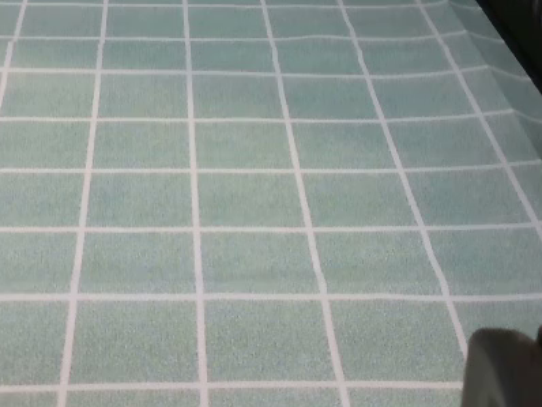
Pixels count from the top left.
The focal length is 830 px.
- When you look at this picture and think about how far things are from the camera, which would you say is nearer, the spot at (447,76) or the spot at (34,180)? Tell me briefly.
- The spot at (34,180) is nearer the lens.
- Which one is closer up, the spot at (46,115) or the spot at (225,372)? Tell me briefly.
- Closer: the spot at (225,372)
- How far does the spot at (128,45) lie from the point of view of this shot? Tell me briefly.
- It's about 18 inches away.
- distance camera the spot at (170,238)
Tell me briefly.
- 14 inches.
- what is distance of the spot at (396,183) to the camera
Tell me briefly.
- It's roughly 15 inches from the lens.
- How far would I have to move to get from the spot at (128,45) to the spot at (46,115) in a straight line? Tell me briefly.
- My estimate is 3 inches.
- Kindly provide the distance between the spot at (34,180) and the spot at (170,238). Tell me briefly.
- They're about 3 inches apart.
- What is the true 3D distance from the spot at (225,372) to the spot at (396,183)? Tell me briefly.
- My estimate is 5 inches.
